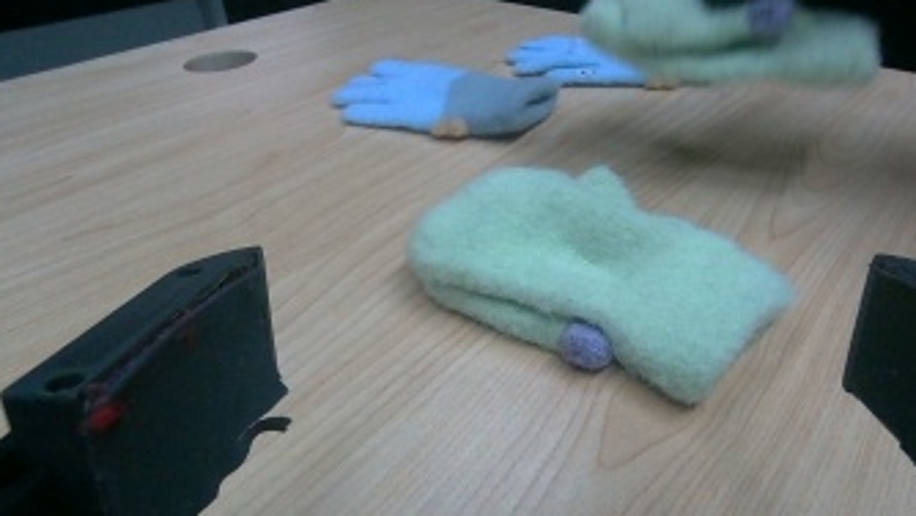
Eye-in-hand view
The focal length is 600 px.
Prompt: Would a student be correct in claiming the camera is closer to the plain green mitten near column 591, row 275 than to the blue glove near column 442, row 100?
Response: yes

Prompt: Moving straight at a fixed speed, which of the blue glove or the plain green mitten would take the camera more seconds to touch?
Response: the blue glove

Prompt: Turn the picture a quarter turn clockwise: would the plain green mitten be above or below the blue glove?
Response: below

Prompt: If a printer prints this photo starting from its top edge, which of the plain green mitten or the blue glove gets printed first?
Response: the blue glove

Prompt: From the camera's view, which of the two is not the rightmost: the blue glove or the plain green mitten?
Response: the blue glove

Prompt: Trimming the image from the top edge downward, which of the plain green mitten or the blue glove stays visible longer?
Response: the plain green mitten

